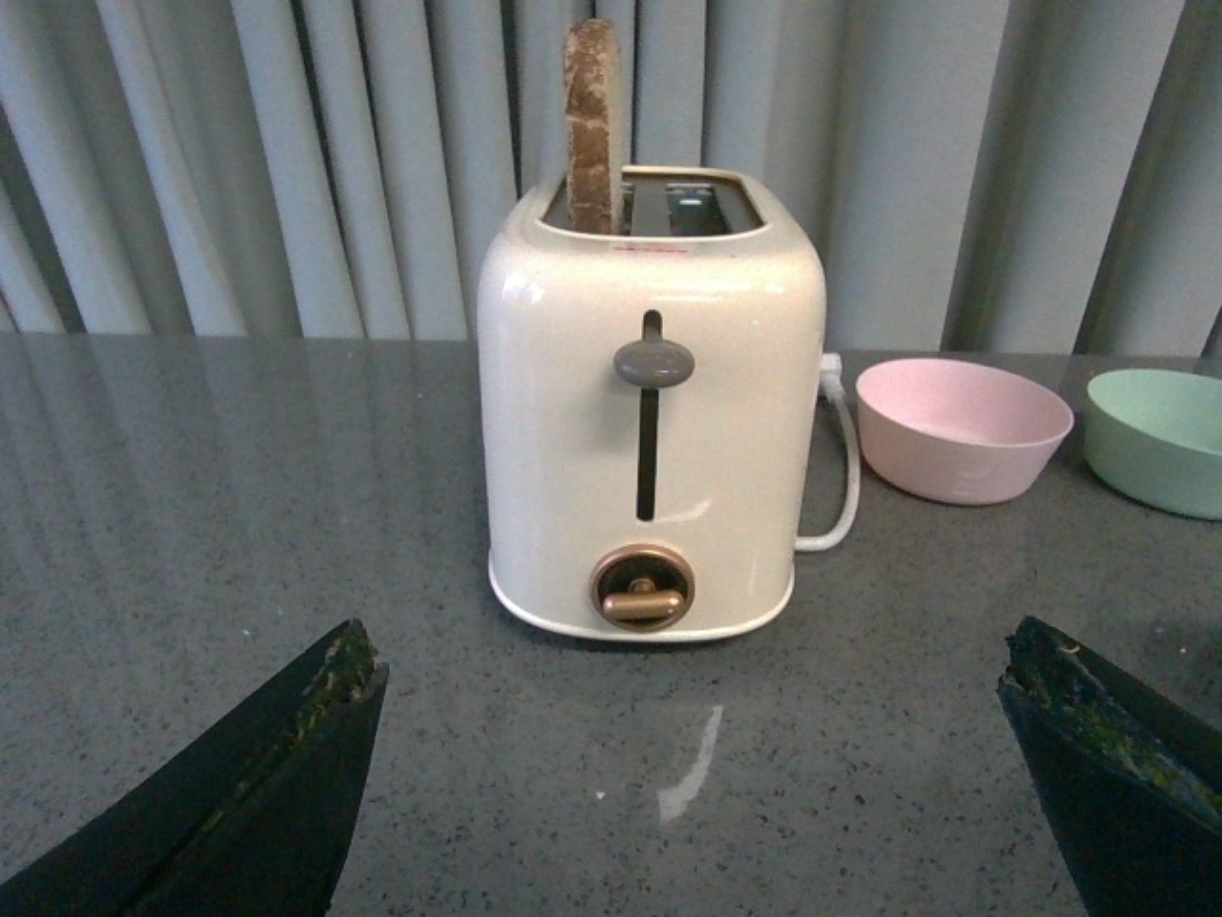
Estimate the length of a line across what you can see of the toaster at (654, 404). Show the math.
Actual size ≈ 11.8 cm
Opposite edges: (482, 404), (814, 404)
Size in the image = 814 - 482 = 332 px
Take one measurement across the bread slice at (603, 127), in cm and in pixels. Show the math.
Actual size ≈ 2.3 cm
Opposite edges: (568, 127), (623, 127)
Size in the image = 623 - 568 = 55 px
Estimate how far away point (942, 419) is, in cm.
48.8
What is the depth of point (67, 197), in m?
0.584
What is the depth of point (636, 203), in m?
0.389
